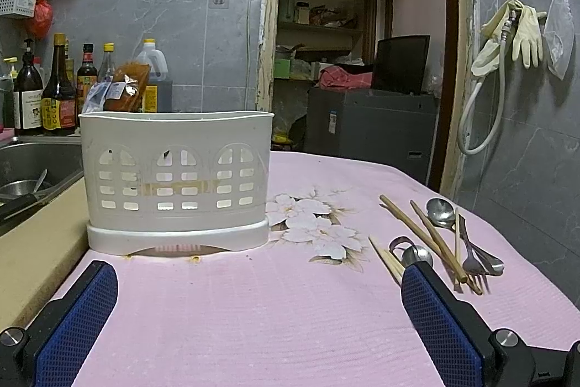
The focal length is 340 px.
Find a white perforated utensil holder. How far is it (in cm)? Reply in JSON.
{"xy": [177, 176], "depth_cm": 28.7}
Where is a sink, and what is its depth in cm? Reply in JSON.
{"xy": [22, 165], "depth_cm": 68.6}
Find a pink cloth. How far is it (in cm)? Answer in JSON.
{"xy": [264, 348], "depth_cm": 19.2}
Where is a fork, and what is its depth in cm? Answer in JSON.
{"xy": [470, 262], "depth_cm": 28.9}
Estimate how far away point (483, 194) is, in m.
1.015
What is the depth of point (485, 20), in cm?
90.9
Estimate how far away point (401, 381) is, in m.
0.160
